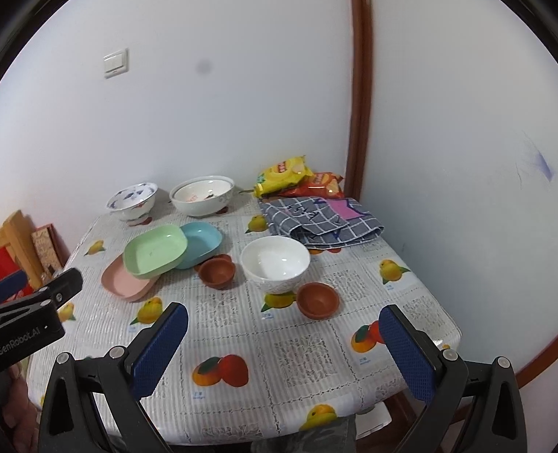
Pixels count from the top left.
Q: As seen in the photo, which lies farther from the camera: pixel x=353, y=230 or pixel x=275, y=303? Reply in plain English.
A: pixel x=353, y=230
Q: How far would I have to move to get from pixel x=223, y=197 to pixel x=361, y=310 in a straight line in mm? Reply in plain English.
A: About 443 mm apart.
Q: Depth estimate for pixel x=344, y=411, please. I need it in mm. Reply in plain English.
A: About 223 mm.
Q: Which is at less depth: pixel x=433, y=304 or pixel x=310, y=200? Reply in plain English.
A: Pixel x=433, y=304 is closer.
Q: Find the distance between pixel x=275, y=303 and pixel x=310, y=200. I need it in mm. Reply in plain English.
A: Looks like 319 mm.
